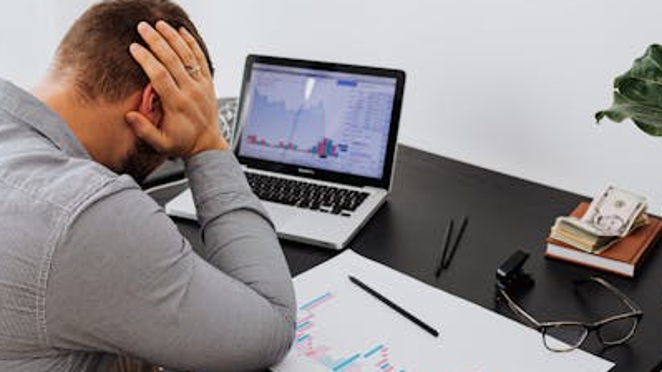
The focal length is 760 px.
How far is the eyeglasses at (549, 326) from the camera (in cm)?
104.5
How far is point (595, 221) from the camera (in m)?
1.23
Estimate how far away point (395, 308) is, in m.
1.11
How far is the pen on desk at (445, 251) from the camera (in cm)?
127.4
